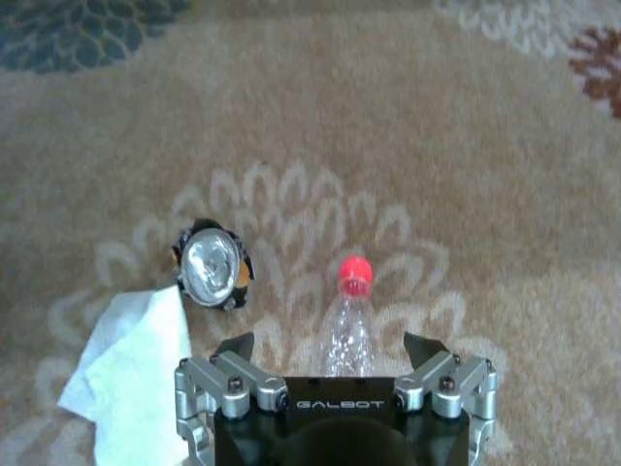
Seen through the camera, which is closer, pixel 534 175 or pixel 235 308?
pixel 235 308

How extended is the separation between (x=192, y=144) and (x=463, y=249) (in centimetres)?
34.1

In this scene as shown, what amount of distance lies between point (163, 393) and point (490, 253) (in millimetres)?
346

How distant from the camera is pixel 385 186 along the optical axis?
1.260 ft

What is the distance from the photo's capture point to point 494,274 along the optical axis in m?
0.341

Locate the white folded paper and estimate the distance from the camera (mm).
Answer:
(131,373), 262 mm

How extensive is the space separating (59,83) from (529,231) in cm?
63.2

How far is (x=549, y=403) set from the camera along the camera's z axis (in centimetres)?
28.9

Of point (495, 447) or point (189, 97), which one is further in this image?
point (189, 97)

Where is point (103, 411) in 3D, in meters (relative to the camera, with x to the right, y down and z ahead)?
(-0.175, 0.108, 0.258)

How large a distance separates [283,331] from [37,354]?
22.8 cm

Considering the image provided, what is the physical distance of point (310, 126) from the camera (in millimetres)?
420

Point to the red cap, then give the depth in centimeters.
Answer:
(356,275), 29.2 centimeters

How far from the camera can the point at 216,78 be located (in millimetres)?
451

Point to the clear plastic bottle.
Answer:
(346, 329)

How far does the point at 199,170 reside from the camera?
0.382m

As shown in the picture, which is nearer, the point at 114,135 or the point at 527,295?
the point at 527,295

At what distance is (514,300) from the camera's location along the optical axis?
12.99 inches

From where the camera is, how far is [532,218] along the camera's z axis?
374 mm

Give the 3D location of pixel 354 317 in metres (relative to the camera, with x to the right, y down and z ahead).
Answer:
(0.037, 0.054, 0.285)
